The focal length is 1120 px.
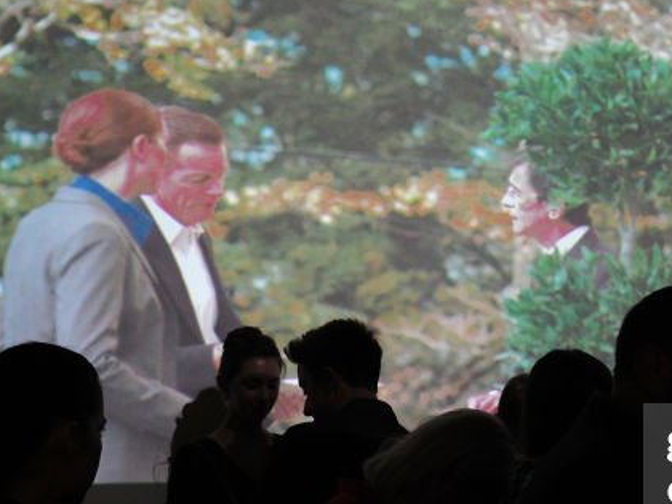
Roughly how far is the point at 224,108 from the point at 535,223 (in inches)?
54.3

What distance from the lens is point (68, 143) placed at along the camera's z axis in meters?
4.37

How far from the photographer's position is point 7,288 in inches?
166

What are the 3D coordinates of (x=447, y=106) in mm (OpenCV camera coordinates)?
(470, -616, 4740)

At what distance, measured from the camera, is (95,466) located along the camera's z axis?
1355mm

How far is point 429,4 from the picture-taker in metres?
4.78

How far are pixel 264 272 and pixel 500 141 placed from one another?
1.15 m

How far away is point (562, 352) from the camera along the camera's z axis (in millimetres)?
2322

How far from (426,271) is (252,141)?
881 millimetres

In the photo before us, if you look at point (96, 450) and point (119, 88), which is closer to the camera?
point (96, 450)

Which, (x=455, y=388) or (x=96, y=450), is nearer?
(x=96, y=450)

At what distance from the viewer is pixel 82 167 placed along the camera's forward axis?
14.3 ft

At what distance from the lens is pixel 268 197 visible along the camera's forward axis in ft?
15.0

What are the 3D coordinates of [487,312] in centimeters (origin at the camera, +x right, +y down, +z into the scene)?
(64, 26, 470)

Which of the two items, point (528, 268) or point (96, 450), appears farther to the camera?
point (528, 268)

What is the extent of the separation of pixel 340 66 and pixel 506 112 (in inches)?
29.2

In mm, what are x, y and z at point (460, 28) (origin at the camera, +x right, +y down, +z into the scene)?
(531, -960, 4801)

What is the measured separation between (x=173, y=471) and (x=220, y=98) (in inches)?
68.4

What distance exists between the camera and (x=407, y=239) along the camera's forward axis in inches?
183

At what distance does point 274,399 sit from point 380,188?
4.69 feet

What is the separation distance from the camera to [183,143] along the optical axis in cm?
447
